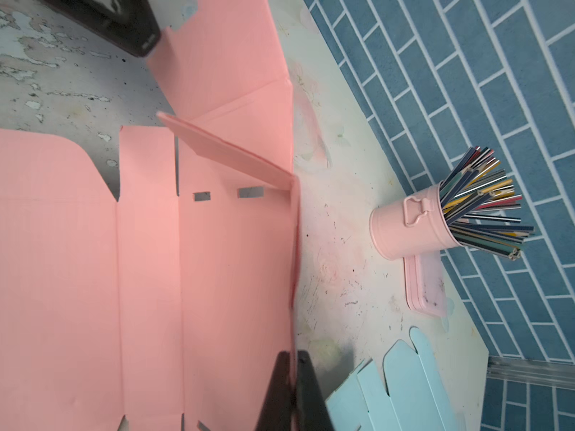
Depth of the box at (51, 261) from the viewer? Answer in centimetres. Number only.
14
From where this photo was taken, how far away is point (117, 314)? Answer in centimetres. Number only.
16
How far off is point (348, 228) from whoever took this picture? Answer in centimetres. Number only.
39
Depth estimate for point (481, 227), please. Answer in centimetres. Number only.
34
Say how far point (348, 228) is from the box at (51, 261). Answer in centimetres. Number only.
34
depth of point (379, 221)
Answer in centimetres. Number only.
41
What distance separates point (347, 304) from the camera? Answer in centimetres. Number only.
34
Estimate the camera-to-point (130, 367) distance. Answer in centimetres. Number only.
16
